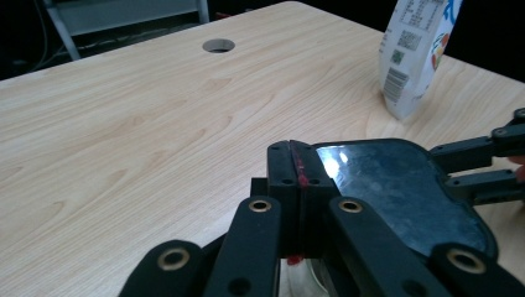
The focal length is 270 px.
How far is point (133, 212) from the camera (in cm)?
20.7
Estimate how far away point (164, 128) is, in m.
0.276
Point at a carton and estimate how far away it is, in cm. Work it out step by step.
Position in the image: (417, 52)
Endpoints: (381, 40), (439, 63)
Span in the image = √((439 - 381)² + (63 - 40)²) = 62 px
Real span ≈ 6.3 cm
Depth = focal length × real span / span in the image = 270 × 6.3 / 62 = 27.4 cm
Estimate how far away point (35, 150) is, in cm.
24.9
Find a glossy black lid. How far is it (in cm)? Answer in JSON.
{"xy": [396, 186], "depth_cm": 10.0}
